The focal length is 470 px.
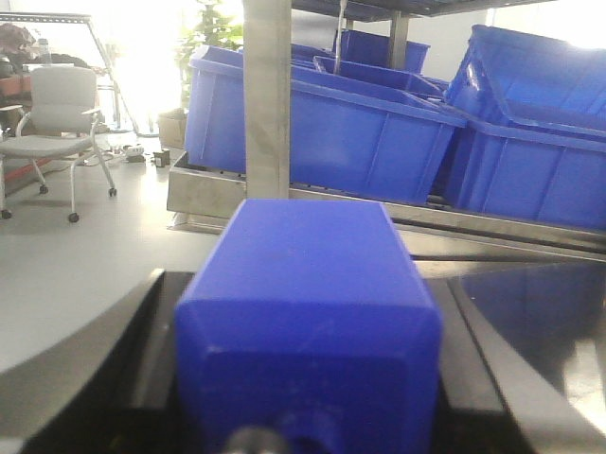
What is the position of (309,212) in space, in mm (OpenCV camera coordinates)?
(5, 2, 123)

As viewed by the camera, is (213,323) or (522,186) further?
(522,186)

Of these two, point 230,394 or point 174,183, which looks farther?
point 174,183

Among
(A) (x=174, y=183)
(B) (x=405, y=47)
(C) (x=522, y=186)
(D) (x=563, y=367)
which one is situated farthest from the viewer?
(B) (x=405, y=47)

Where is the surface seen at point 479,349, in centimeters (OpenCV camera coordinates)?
(3.5, 2.7, 8.7)

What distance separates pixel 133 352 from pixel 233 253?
1.02 inches

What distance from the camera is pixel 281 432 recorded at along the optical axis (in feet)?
0.243

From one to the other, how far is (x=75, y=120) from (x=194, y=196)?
6.910 ft

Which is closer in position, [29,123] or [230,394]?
[230,394]

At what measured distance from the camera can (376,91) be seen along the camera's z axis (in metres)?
0.946

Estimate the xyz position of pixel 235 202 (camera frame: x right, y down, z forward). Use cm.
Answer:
(-8.2, -0.4, 71.2)

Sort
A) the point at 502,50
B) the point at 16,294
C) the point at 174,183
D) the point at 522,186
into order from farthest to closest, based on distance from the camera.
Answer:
the point at 16,294, the point at 502,50, the point at 522,186, the point at 174,183

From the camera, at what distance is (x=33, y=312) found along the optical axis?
160.6 centimetres

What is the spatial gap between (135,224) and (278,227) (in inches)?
90.31

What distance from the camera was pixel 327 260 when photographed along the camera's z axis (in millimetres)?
93

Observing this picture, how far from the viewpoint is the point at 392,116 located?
76.6 cm

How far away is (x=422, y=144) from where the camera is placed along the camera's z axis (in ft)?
2.595

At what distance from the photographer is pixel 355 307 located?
0.246 feet

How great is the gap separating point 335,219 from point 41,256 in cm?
213.1

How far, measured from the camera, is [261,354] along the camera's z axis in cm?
7.3

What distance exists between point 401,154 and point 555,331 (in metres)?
0.352

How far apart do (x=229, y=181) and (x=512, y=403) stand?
645 millimetres

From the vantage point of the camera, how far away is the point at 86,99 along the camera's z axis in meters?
2.558
